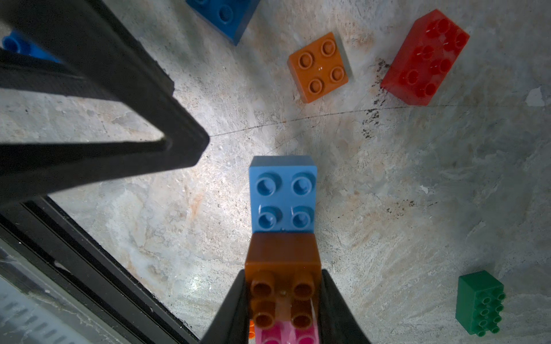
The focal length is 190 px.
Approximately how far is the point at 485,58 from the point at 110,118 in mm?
297

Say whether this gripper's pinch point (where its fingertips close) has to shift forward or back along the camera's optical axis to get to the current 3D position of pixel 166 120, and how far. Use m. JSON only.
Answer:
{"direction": "back", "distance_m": 0.031}

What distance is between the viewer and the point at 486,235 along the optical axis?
0.686 ft

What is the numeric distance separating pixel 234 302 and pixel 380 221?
0.168 meters

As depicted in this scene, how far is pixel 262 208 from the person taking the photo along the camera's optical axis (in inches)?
3.61

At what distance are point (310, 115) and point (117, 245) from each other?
0.207 m

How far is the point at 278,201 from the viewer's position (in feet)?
0.299

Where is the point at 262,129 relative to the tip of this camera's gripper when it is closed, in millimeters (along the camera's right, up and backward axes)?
(-14, 82, -62)

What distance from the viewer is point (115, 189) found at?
164 millimetres

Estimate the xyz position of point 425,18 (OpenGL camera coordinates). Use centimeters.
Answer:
(9.9, 9.6, -13.1)

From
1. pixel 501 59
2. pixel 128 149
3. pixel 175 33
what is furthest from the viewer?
pixel 501 59

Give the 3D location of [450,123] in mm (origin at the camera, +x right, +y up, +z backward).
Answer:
(149, 38, -168)

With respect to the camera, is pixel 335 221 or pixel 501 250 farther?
pixel 501 250

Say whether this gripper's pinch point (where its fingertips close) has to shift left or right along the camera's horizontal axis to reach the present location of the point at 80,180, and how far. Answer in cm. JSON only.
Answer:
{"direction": "left", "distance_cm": 5.9}

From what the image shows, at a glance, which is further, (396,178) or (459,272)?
(459,272)

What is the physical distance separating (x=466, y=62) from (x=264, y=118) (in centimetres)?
16.6

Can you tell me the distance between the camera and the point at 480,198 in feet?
0.636

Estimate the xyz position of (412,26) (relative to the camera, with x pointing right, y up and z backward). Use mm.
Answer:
(98, 99, -143)

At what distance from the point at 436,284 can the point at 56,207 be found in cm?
39.1

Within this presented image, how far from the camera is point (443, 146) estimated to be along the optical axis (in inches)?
6.86

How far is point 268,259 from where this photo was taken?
79mm

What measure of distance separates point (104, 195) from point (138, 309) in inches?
4.76

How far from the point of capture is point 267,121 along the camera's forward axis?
0.510 ft

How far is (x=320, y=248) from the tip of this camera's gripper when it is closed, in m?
0.113

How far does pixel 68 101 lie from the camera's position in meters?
0.143

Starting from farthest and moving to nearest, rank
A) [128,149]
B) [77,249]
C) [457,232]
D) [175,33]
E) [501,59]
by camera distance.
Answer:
[457,232] → [77,249] → [501,59] → [175,33] → [128,149]

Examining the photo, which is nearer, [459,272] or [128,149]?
[128,149]
